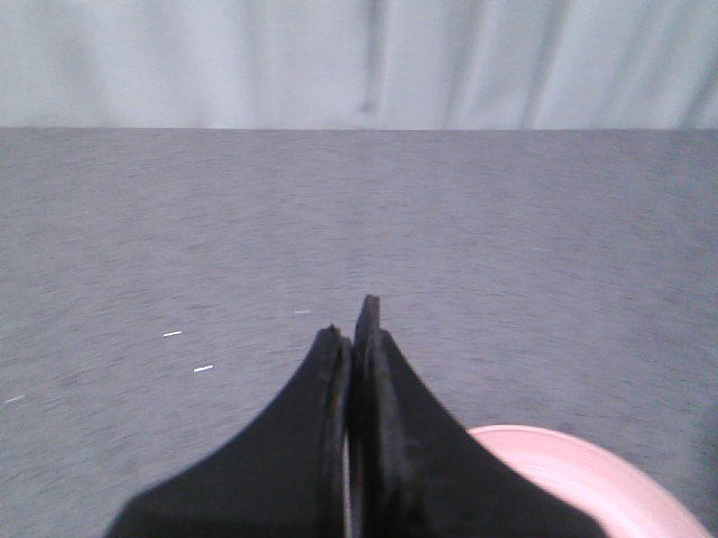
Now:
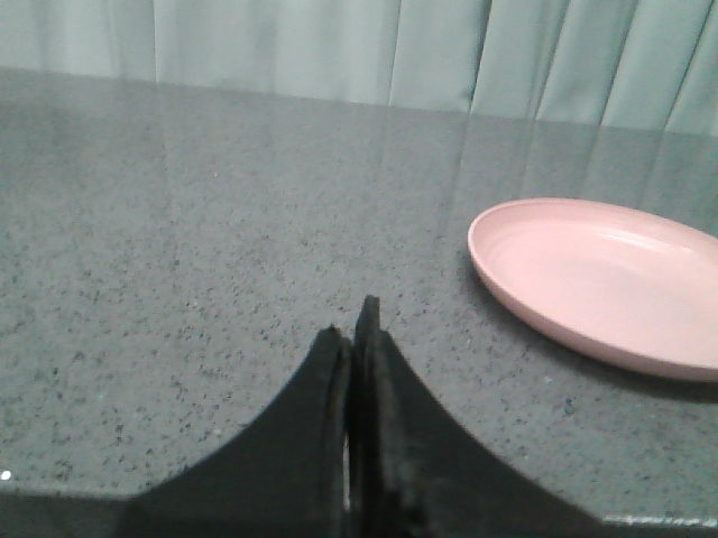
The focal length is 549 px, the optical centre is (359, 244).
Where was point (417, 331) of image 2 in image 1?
out of view
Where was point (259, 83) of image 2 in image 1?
[83, 115]
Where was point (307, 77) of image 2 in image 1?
[149, 102]
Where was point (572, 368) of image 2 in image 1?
out of view
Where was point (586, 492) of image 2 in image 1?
out of view
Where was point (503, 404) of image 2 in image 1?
out of view
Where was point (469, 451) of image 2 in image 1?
on the gripper
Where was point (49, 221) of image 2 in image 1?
out of view
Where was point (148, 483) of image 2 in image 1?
out of view
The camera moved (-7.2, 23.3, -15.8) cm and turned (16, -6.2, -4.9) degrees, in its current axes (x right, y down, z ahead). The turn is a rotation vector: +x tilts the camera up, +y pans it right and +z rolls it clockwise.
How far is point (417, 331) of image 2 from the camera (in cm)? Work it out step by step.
Same point in image 1: out of view, so can't triangulate
Depth by eye ≈ 30.7 cm
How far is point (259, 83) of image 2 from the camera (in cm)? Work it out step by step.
Same point in image 1: (83, 115)
Lens distortion: small
Without the rotation = (83, 115) rotated by (-16, 6.2, 4.9) degrees = (166, 254)
Disparity in y = 254 - 83 = 171 px
Pixels from centre = 254 - 244 = 10 px
Depth = (focal length * move down - pixels from centre * move ahead) / disparity = (549 * 23.3 - 10 * (-15.8)) / 171 = (12791.7 - (-158)) / 171 = 12949.7 / 171 = 75.7 cm
